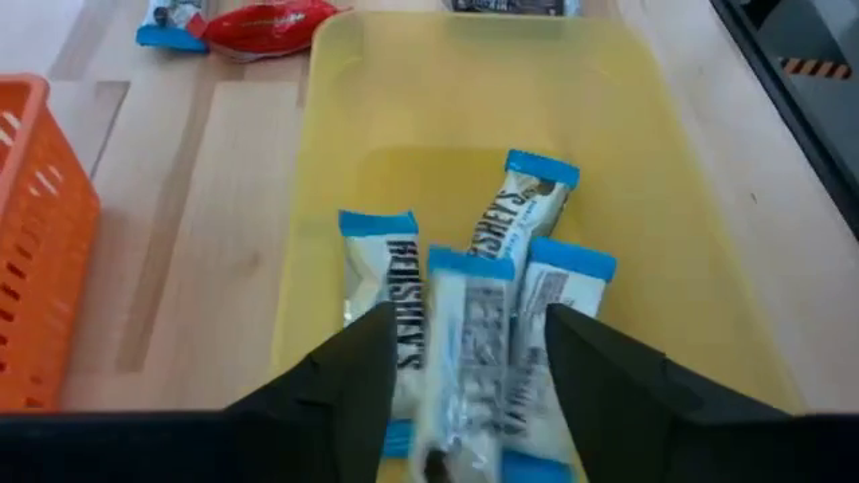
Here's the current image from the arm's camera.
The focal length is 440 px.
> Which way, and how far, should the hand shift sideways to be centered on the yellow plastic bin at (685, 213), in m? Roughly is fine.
Roughly 0.07m right.
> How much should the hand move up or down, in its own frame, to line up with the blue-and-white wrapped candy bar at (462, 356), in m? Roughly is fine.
Go 0.03m down.
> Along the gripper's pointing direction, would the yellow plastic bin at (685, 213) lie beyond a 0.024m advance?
yes
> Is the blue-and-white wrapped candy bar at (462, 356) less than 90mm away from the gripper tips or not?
yes
